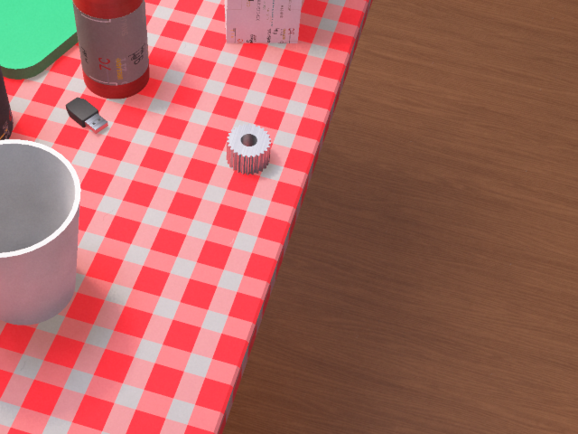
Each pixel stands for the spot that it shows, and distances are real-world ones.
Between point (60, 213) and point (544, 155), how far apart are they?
1.096 metres

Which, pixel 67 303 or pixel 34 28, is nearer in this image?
pixel 67 303

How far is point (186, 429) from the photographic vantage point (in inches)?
22.86

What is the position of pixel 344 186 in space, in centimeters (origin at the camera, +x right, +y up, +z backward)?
(8.5, 4.6, -148.7)

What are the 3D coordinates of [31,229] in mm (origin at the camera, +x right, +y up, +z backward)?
(-168, -8, -632)

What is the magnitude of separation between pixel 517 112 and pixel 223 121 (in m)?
0.980

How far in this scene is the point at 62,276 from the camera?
1.926 feet

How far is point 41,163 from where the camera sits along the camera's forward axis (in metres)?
0.588

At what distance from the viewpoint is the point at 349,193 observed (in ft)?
4.857

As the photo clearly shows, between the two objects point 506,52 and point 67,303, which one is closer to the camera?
point 67,303

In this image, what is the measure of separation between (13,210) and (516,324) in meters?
0.906

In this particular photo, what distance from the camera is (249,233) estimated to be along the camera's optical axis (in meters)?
0.669

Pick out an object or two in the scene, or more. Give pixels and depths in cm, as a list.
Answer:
- USB stick [86, 115]: 71.2 cm

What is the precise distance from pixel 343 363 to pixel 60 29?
2.258 feet

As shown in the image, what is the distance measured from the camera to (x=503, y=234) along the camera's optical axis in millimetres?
1454

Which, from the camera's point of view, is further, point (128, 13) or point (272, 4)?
point (272, 4)

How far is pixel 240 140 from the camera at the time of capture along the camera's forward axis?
69.2cm

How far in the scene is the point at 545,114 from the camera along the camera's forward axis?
1608 mm
